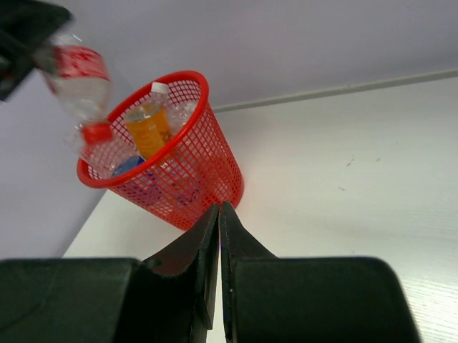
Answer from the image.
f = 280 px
the red-white label near <75, 61> end-to-end length (centimetres)	4.4
more distant of the red-white label near <75, 61> / the bottle near <145, 121>	bottle
